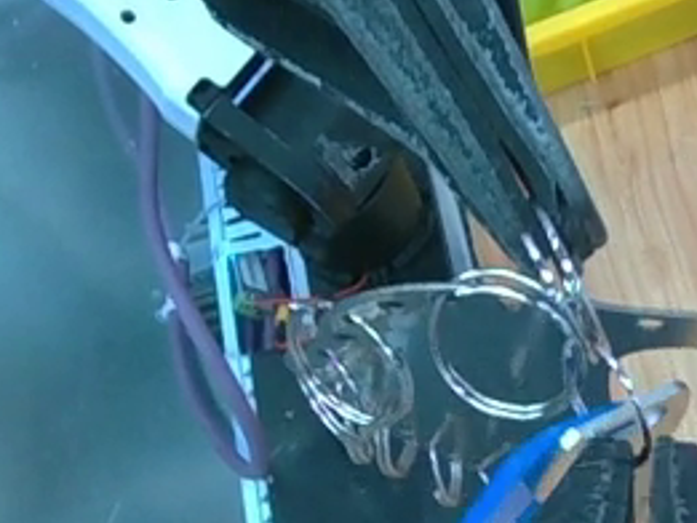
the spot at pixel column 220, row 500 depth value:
56.0 cm
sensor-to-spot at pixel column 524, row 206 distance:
14.6 cm
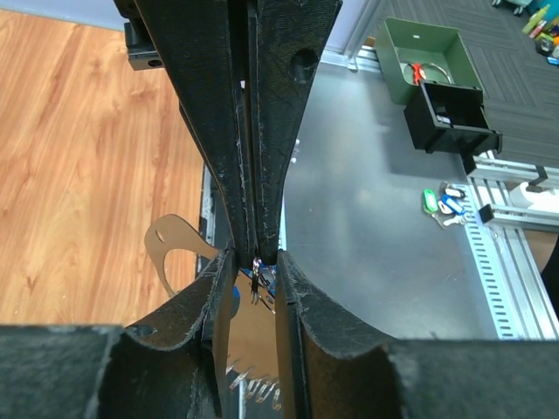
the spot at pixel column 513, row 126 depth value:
236.0 cm
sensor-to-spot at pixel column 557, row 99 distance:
266.0 cm
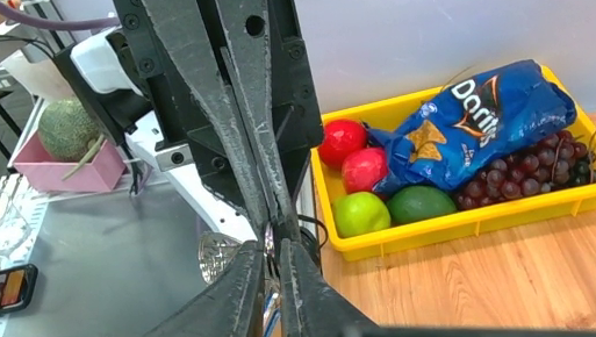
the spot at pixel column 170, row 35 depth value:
18.1 cm
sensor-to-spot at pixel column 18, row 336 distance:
67.8 cm
